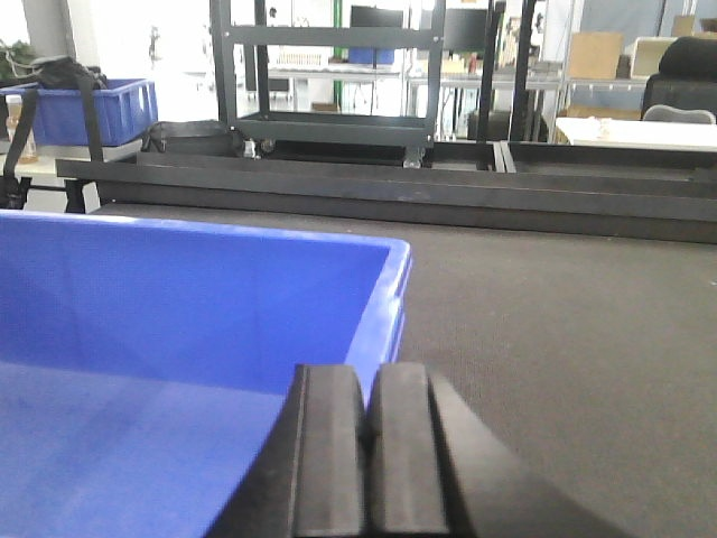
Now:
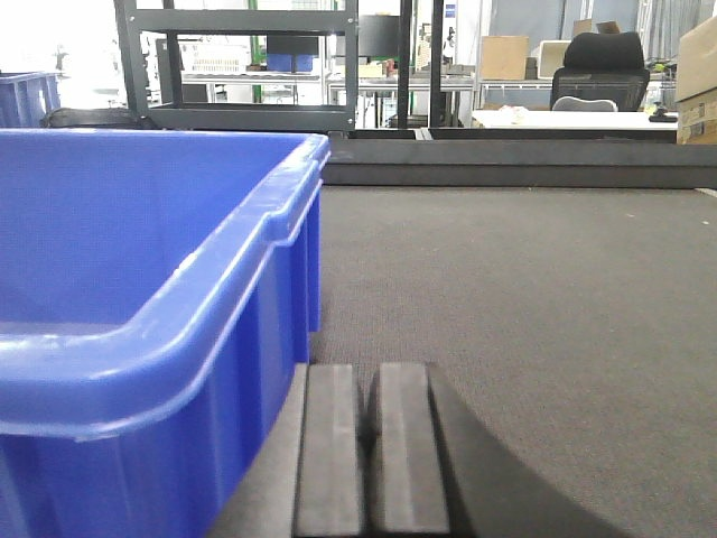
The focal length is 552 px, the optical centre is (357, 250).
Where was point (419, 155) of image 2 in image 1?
[496, 199]
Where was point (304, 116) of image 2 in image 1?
[383, 131]
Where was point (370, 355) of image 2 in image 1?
hidden
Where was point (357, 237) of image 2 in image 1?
[431, 290]
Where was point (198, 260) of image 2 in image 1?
hidden
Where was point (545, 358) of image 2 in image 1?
[605, 464]
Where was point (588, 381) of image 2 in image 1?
[645, 498]
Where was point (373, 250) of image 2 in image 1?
[445, 309]
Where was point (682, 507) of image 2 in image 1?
out of view
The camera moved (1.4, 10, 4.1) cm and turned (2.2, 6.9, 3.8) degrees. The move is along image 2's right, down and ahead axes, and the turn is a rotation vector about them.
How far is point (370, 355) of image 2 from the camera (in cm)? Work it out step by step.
Match in image 1: hidden, so can't triangulate
Depth: about 44.7 cm
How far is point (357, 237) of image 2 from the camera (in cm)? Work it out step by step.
Match in image 1: (431, 290)
Lens distortion: small
With the camera's turn undone = (431, 290) rotated by (-2.2, -6.9, -3.8) degrees = (367, 308)
Parallax in y = 308 - 237 = 71 px
Pixels from centre = 308 - 250 = 58 px
Depth = (focal length * move down - pixels from centre * move ahead) / parallax = (552 * 10 - 58 * 4.1) / 71 = (5520 - 237.8) / 71 = 5282.2 / 71 = 74.4 cm
